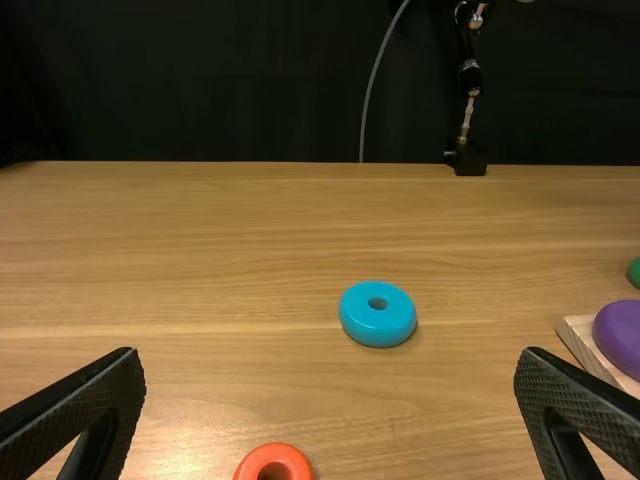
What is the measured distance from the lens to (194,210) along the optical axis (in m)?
0.469

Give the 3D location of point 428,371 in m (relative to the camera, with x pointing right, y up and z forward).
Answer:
(0.076, -0.096, 0.281)

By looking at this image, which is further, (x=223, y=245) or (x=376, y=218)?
(x=376, y=218)

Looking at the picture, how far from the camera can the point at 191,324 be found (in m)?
0.311

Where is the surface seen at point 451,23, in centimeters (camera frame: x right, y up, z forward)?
(19.2, 32.2, 58.2)

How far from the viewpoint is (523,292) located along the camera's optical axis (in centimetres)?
35.9

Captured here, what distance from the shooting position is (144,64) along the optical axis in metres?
0.586

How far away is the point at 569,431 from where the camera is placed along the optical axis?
0.067 m

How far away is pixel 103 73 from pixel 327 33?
34.5 cm

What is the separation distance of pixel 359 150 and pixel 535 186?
27.8 centimetres

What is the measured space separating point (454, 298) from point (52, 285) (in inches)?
14.09

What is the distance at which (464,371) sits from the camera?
281 mm

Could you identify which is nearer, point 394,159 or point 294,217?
point 294,217

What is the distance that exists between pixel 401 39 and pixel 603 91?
1.257 ft

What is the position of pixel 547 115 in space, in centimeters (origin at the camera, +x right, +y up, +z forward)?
(40.2, 22.0, 69.5)

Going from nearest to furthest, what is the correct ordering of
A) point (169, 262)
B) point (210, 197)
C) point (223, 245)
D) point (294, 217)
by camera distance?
point (169, 262)
point (223, 245)
point (294, 217)
point (210, 197)

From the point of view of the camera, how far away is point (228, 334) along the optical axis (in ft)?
0.997

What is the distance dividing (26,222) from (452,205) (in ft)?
1.652

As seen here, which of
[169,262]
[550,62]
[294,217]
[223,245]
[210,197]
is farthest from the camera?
[550,62]

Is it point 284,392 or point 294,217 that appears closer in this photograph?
point 284,392

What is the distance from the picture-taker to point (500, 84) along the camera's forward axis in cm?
66.9

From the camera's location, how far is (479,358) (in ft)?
0.959

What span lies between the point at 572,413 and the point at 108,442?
7.9 cm
